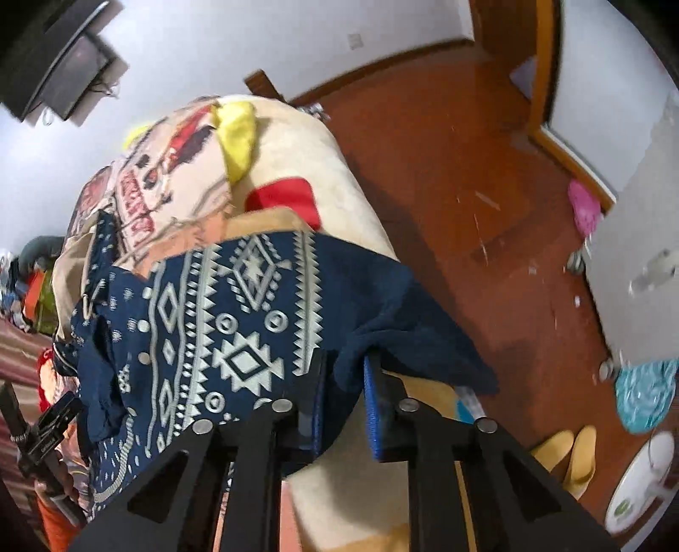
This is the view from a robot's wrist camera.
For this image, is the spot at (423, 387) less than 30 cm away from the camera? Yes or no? yes
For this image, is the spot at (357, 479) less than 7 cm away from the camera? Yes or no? no
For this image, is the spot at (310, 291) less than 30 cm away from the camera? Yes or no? yes
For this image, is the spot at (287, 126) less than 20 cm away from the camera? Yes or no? no
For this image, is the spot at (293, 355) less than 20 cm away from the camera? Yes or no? yes
